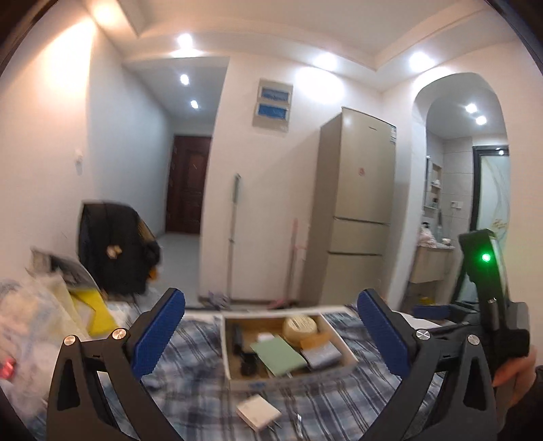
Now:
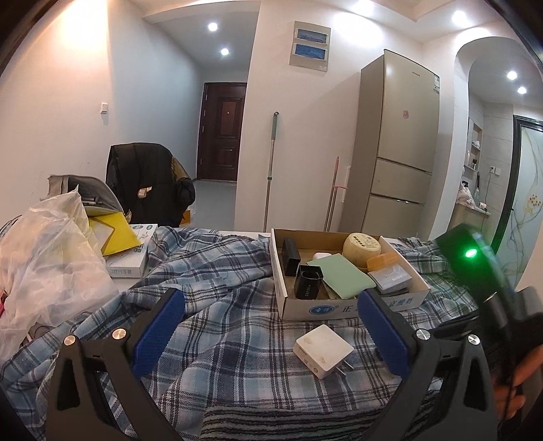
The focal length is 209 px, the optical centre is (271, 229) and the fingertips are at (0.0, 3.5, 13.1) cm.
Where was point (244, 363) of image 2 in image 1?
[202, 421]
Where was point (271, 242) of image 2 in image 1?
[221, 329]
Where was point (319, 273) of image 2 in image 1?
[257, 358]
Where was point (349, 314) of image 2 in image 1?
[282, 386]
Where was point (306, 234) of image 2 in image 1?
[251, 321]
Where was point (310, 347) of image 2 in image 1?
[247, 411]
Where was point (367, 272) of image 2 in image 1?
[300, 351]
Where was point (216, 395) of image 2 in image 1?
[185, 440]
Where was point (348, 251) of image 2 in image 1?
[286, 333]
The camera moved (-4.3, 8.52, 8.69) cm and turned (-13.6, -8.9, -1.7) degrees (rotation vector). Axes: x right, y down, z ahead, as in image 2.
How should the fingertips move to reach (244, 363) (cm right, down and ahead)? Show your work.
Same point in image 1: (202, 421)
Lens distortion: too large to triangulate
Estimated depth: about 17.5 cm
Right of the camera: about -2.7 cm
Down from the camera: about 13.3 cm
From the fingertips = (right, down, depth) - fingertips = (-2.7, 13.3, 17.5) - (0.0, 3.5, 13.1) = (-2.7, 9.8, 4.4) cm
Between the fingers? no
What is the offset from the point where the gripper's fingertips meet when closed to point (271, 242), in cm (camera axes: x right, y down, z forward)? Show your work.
Same point in image 1: (221, 329)
Lens distortion: too large to triangulate
Estimated depth: about 35.0 cm
Right of the camera = (x - centre x) * depth / focal length = (271 - 271) * 35.0 / 209 = 0.0 cm
Down from the camera = (y - centre y) * depth / focal length = (242 - 229) * 35.0 / 209 = 2.2 cm
From the fingertips = (right, down, depth) - fingertips = (0.0, 2.2, 35.0) - (0.0, 3.5, 13.1) = (0.0, -1.3, 21.9) cm
Between the fingers? no
